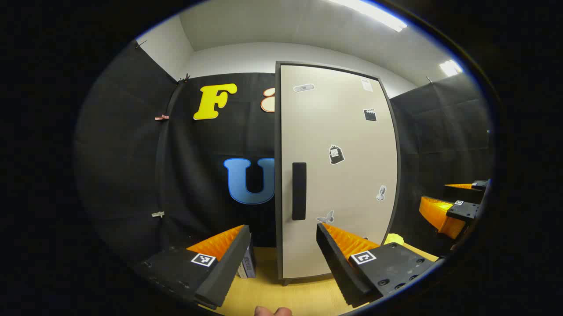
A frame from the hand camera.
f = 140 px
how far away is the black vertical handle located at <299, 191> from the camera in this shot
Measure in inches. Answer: 12 in.
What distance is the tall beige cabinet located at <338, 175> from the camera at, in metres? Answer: 0.33 m, roughly.
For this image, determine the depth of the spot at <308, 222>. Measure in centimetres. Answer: The depth is 32 cm.
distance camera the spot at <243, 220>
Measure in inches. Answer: Approximately 29 in.
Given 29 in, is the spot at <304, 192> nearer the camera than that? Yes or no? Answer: yes
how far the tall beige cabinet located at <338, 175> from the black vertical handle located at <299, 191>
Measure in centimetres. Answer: approx 11 cm
